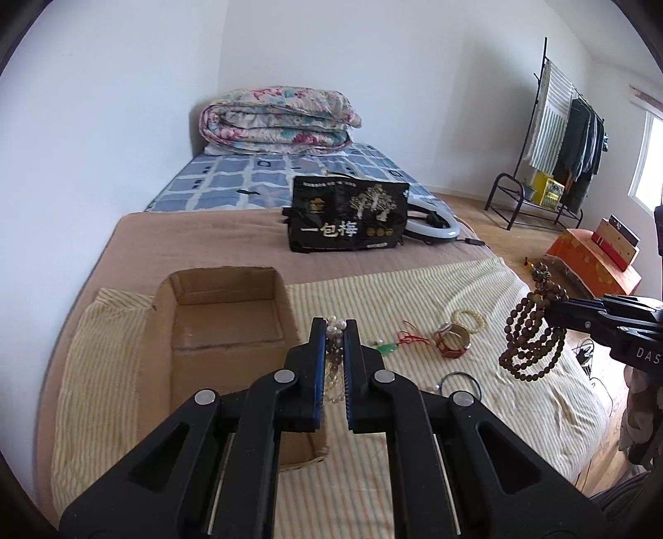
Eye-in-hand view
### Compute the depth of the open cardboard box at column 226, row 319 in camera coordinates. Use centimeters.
32.7 centimeters

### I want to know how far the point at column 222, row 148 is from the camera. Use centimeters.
99.0 centimeters

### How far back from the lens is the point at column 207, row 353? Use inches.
11.1 inches

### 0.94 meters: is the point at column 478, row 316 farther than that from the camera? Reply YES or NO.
NO

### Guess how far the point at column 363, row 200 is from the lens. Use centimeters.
47.3 centimeters

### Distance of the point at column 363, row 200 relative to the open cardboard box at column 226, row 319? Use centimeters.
32.0 centimeters

